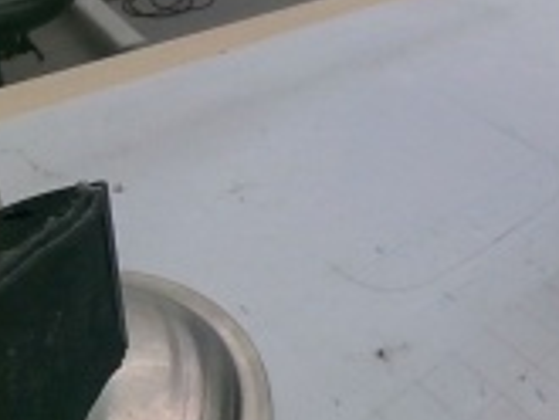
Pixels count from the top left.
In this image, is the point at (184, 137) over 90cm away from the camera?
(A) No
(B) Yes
(A)
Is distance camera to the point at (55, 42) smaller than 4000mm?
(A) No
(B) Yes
(B)
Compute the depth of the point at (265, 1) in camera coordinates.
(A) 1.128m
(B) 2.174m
(B)
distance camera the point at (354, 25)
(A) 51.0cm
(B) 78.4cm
(A)
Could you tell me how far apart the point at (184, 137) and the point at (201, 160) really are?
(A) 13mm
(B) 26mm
(B)
